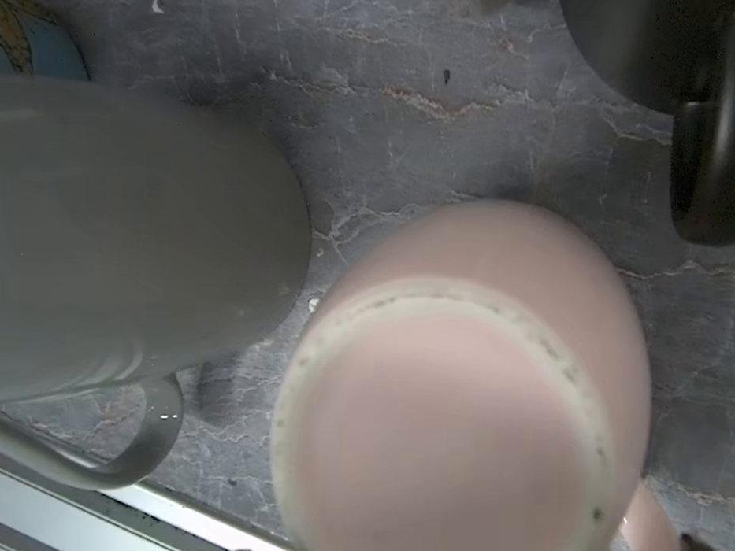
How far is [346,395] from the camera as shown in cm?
8.7

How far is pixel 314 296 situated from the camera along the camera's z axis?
0.20 meters

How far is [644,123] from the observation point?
0.504ft

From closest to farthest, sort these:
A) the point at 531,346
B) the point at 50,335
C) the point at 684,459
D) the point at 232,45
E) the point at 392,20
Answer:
1. the point at 531,346
2. the point at 50,335
3. the point at 684,459
4. the point at 392,20
5. the point at 232,45

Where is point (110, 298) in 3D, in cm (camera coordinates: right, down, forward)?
(-5.6, 0.5, 13.3)

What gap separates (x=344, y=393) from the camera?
87 mm

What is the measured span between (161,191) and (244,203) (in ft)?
0.09

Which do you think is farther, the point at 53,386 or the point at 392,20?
the point at 392,20

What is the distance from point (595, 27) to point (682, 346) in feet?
0.31

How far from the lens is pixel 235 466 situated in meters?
0.21

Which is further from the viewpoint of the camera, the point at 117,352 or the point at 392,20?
the point at 392,20

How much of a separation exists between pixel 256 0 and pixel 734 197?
16.5 centimetres

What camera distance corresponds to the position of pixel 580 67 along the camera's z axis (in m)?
0.16

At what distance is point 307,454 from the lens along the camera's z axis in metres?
0.09

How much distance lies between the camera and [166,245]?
0.468 feet

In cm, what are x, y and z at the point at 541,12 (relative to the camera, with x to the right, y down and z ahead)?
(5.6, -7.7, 16.2)

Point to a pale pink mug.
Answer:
(454, 445)

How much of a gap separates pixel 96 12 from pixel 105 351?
13.8 centimetres
